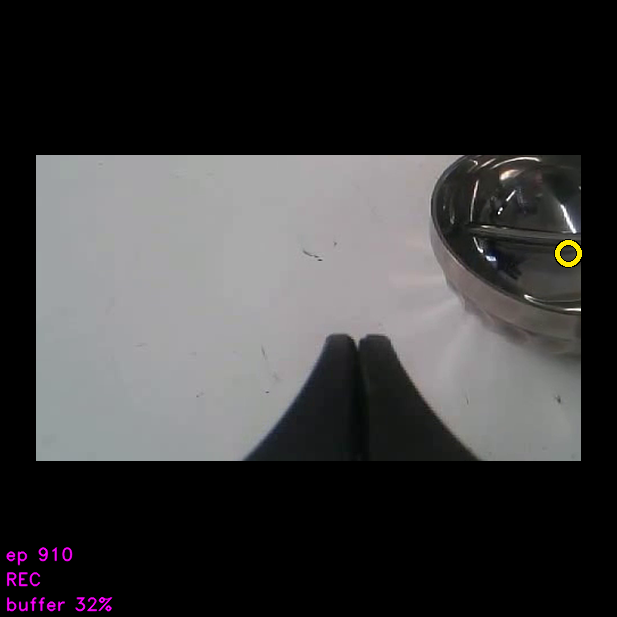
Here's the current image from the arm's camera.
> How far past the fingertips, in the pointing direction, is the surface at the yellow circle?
Approximately 5.7 in
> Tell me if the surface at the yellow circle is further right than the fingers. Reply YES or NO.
YES
